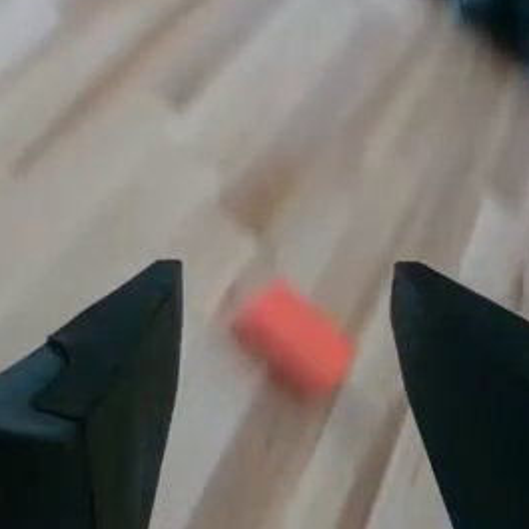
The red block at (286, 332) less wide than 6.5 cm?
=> yes
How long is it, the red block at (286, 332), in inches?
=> 2.6 in
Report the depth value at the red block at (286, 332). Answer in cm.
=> 35.4 cm
